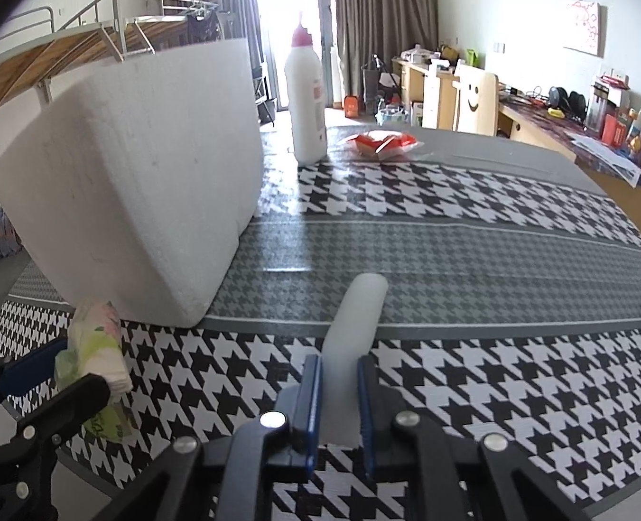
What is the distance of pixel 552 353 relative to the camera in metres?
0.13

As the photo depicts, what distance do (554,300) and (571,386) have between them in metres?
0.07

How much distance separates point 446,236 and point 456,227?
0.058 feet

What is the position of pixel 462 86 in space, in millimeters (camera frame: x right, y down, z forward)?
(581, -762, 966)

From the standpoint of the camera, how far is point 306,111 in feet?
0.96

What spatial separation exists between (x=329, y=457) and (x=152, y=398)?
11.0cm

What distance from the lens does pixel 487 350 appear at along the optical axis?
0.14 metres

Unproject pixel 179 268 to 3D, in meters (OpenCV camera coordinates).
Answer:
(-0.080, 0.003, 0.151)

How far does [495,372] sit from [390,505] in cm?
9.2

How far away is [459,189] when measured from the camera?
0.906 feet

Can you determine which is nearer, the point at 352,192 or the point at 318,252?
the point at 318,252

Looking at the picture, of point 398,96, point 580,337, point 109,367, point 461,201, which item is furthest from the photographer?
point 398,96

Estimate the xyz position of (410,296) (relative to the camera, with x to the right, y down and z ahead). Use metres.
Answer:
(0.058, 0.023, 0.180)

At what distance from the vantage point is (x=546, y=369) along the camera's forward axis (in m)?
0.12

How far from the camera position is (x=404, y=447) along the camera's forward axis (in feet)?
0.21

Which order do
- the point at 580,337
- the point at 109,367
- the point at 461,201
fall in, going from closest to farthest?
1. the point at 109,367
2. the point at 580,337
3. the point at 461,201

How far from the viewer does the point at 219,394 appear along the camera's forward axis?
141 millimetres

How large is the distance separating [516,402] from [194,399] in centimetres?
18.0

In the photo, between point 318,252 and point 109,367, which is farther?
point 318,252

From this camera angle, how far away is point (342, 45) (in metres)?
2.79

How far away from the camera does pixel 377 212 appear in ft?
0.83

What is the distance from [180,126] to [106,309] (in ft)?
0.37

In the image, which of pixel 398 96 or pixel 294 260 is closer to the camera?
pixel 294 260
